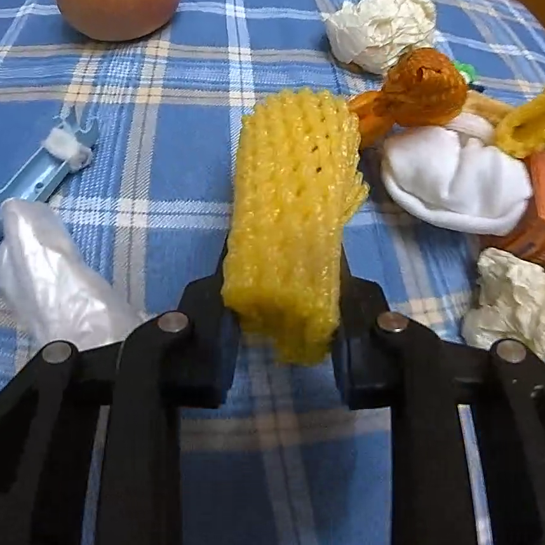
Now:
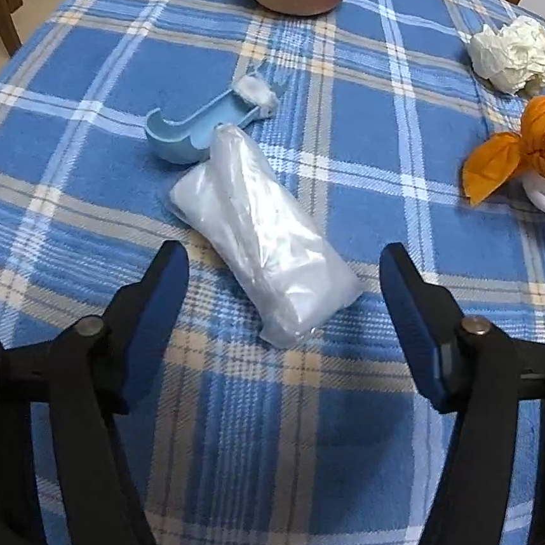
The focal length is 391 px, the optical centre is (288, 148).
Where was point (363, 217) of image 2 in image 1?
[185, 262]
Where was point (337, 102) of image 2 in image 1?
[161, 132]
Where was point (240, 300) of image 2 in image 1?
hidden
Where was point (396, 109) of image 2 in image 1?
[231, 125]
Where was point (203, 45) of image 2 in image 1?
[30, 98]
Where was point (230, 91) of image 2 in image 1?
[42, 149]
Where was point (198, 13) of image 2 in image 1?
[31, 61]
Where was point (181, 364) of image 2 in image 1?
hidden
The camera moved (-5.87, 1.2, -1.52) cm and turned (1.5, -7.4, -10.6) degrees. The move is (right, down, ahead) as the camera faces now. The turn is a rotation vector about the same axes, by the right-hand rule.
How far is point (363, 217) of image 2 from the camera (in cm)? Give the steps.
Same point in image 1: (185, 262)
Lens distortion: too large to triangulate
Depth ≈ 15.7 cm
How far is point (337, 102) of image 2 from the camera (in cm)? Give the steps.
Same point in image 1: (161, 132)
Lens distortion: small
Without the rotation = (161, 132) rotated by (-1.5, 7.4, 10.6) degrees = (219, 125)
Parallax in x = 219 − 337 = -118 px
Pixels from centre = 219 − 288 = -69 px
Depth = (focal length × move right − pixels from centre × move ahead) ÷ parallax = (391 × (-5.87) − (-69) × (-1.52)) ÷ (-118) = (-2295.17 − 104.88) ÷ (-118) = -2400.05 ÷ (-118) = 20.3 cm
